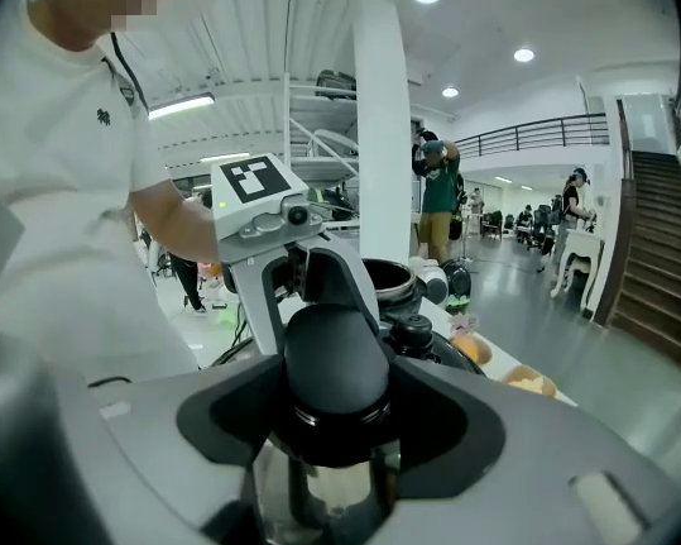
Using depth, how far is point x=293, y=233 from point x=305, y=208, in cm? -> 2.6
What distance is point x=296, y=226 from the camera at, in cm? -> 17.1
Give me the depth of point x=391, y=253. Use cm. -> 114.1
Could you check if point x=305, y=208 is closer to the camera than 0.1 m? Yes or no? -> No.
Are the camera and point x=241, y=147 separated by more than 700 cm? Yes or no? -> No.
